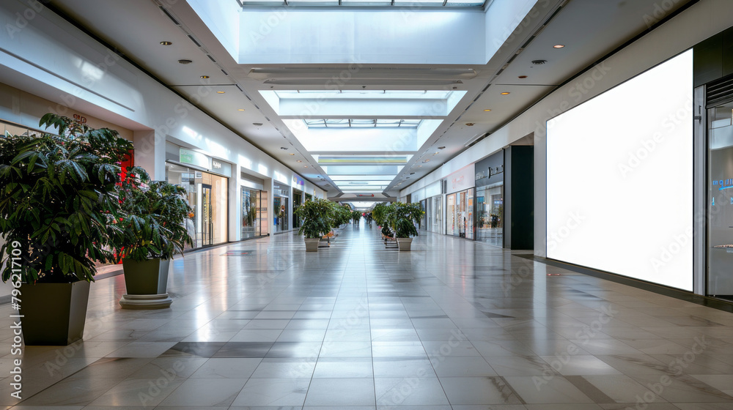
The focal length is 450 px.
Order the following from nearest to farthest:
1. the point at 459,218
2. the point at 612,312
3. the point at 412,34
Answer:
the point at 612,312 < the point at 412,34 < the point at 459,218

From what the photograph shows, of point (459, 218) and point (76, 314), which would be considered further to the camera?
point (459, 218)

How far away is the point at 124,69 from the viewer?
9000 mm

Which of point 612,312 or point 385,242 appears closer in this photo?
point 612,312

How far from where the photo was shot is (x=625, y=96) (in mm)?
8234

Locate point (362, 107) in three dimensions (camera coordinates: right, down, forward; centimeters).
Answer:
(-13, -304, 1401)

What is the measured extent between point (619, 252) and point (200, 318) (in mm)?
7511

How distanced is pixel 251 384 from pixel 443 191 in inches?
1045

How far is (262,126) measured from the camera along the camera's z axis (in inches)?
637

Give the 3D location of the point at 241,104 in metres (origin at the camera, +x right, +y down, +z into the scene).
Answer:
(-3.61, -2.91, 12.93)

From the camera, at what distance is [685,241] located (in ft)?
21.7

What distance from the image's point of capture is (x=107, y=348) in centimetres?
401

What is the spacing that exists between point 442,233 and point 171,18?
25.1m

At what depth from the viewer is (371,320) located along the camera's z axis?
5.11m

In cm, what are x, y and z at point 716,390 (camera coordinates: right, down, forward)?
(240, 128, 307)

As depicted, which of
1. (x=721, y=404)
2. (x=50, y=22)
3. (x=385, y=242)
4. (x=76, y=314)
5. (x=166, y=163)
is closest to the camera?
(x=721, y=404)

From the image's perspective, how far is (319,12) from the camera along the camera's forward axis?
366 inches

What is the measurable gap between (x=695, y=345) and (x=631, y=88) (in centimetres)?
550

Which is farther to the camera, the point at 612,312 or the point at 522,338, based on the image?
the point at 612,312

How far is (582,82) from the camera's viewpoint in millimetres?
9711

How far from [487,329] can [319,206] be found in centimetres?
1114

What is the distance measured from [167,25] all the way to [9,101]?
261 cm

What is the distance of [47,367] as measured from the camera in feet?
11.5
